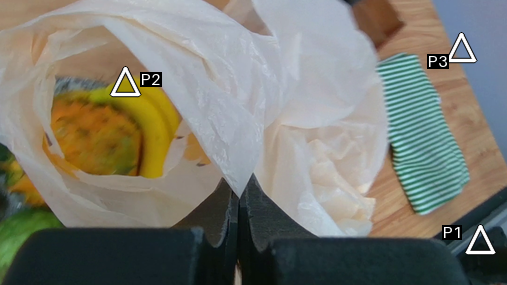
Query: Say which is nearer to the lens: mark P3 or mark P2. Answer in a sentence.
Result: Mark P2 is nearer the lens.
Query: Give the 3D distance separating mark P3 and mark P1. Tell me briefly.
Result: 46.0 cm
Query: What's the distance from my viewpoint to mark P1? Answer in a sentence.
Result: I'd say 59.4 cm.
